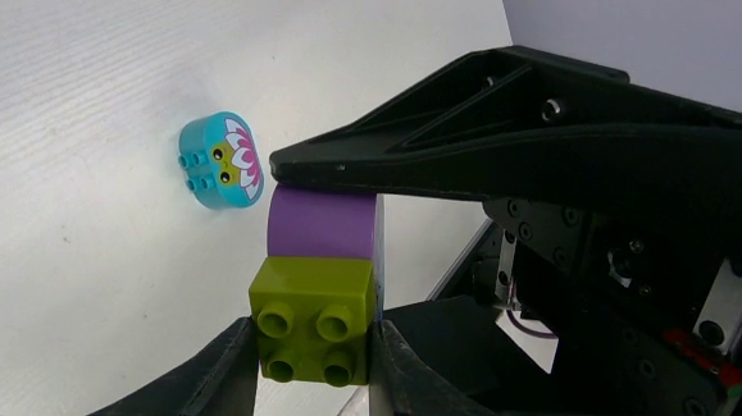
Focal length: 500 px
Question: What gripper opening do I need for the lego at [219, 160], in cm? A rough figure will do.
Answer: 5 cm

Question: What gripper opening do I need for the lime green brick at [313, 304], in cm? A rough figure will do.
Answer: 3 cm

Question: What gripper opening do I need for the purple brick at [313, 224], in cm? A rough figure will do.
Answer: 2 cm

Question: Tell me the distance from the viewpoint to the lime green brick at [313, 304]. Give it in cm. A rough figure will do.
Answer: 13 cm

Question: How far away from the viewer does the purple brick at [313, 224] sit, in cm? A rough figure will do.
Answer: 14 cm

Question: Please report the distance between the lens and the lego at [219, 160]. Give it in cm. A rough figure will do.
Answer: 32 cm

